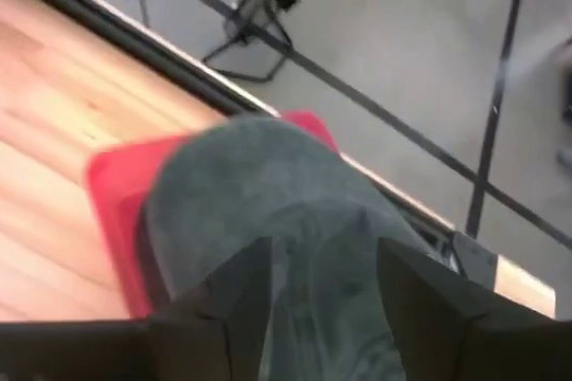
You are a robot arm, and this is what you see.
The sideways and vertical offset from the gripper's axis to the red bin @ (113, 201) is 13.5 cm to the left and 3.1 cm down.
